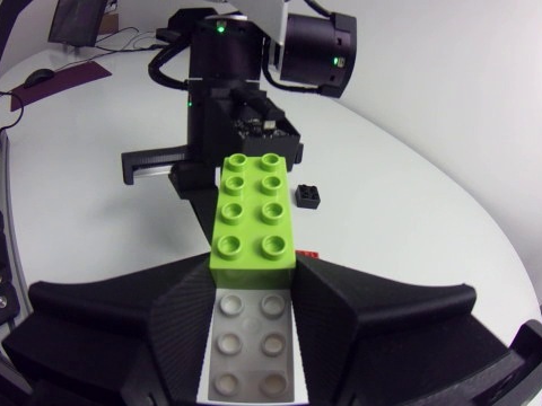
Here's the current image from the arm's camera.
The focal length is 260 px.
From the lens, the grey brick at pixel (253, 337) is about 9.0 cm away.
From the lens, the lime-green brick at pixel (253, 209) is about 11.3 cm away.
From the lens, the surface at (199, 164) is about 18.3 cm away.
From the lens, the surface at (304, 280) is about 8.4 cm away.
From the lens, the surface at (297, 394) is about 20.2 cm away.
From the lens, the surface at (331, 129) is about 60.6 cm away.
